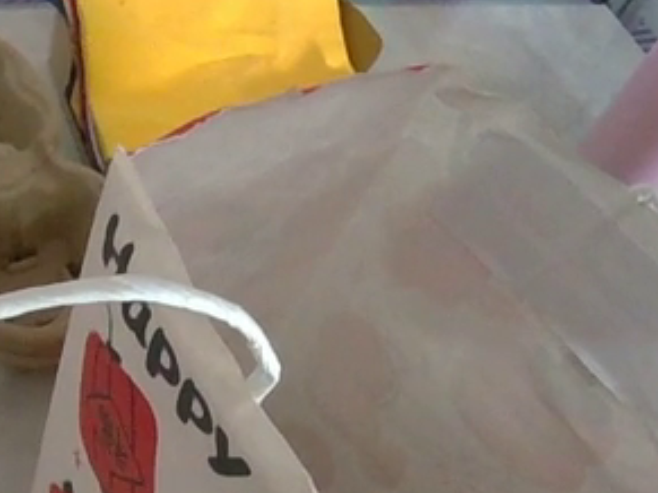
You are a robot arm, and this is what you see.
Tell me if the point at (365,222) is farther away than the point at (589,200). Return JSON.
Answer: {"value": true}
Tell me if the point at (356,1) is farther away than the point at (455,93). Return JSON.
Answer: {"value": true}
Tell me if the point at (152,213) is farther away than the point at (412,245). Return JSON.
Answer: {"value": false}
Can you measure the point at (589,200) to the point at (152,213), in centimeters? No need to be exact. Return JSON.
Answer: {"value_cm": 13}
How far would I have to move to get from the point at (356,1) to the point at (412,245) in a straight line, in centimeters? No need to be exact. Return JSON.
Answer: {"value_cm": 54}
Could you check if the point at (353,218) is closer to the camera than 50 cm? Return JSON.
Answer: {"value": true}
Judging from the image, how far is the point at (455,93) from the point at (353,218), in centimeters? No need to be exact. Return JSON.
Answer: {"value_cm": 5}
